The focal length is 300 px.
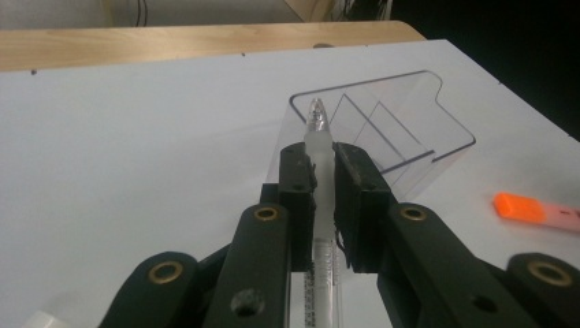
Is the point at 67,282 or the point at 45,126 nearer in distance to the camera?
the point at 67,282

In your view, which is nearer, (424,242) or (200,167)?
(424,242)

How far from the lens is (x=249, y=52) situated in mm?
396

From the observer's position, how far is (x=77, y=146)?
0.224 metres

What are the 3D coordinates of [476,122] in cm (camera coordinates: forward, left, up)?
(38.7, -24.5, 5.5)

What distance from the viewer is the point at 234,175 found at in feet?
0.796

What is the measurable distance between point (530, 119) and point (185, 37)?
0.495 meters

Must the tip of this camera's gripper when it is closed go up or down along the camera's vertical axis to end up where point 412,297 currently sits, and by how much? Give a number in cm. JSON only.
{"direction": "down", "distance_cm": 2.7}

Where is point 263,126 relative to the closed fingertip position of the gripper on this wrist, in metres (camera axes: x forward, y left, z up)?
(0.175, 0.036, 0.038)

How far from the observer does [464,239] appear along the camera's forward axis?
0.257 m

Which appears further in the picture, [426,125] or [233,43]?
[233,43]

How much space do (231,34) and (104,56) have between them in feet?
0.537

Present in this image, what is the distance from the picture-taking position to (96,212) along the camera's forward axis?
197 millimetres

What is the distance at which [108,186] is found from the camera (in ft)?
0.690

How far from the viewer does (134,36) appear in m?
0.360

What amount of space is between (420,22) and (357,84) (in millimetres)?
1225

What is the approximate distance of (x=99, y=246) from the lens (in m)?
0.184

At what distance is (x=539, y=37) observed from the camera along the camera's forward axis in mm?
801

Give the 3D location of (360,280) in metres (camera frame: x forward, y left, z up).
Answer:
(0.211, -0.050, -0.083)

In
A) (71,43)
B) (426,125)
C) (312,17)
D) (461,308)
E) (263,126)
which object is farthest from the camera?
(312,17)

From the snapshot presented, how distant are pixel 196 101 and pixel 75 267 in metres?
0.169

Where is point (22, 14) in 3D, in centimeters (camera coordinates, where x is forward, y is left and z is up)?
(134.1, 121.2, 68.0)

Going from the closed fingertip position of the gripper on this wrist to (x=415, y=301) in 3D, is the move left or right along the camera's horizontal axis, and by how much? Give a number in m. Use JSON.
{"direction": "right", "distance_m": 0.017}

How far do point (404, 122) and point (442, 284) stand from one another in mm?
198

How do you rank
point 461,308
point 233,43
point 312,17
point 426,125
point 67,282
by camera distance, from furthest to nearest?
1. point 312,17
2. point 233,43
3. point 426,125
4. point 67,282
5. point 461,308

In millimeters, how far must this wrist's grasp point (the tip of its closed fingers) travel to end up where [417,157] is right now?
69

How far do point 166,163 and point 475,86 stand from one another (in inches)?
17.90
